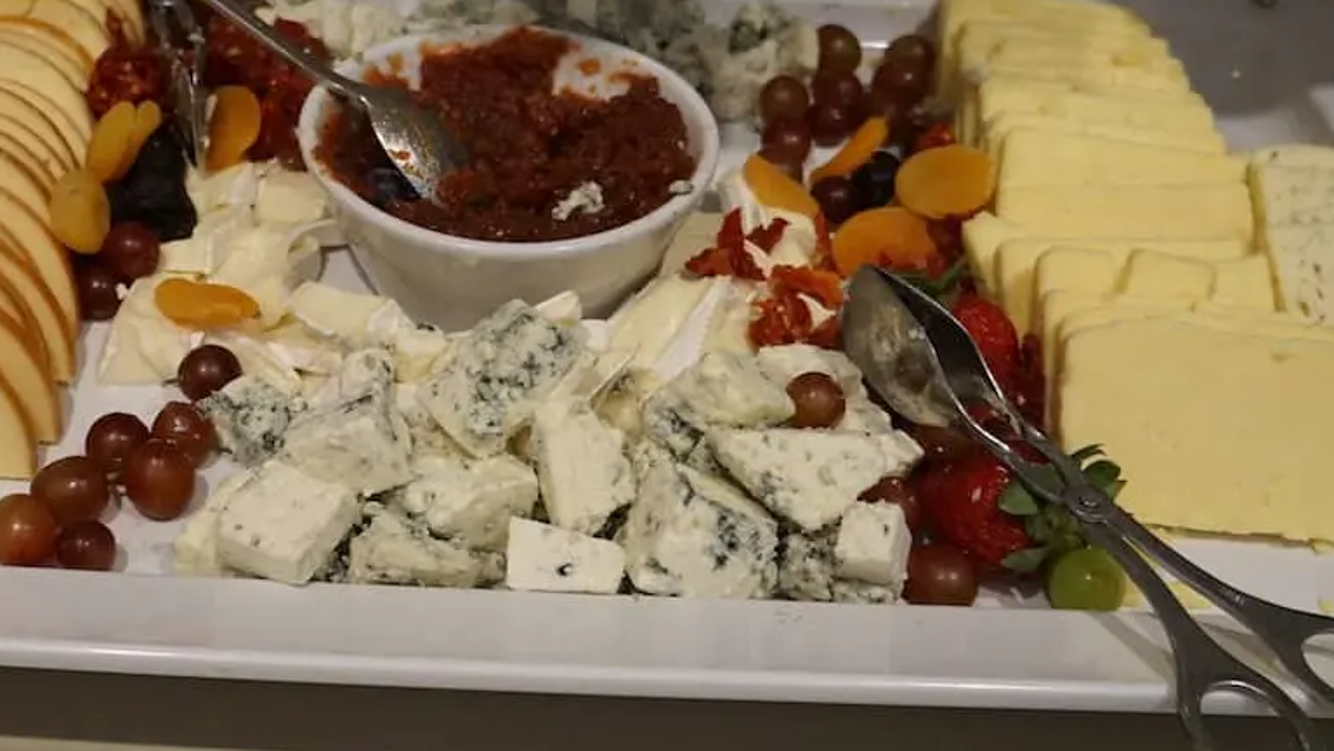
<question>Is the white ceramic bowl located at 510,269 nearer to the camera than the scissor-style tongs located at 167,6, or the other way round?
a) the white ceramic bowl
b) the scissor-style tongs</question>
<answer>a</answer>
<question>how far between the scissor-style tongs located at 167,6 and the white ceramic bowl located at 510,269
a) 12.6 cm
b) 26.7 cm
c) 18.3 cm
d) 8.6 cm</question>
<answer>c</answer>
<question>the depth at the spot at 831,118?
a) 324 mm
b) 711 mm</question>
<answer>b</answer>
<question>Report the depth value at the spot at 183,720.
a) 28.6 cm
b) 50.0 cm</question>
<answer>b</answer>
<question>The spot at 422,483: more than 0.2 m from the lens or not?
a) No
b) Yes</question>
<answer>b</answer>
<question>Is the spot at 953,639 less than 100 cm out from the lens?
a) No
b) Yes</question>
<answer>b</answer>
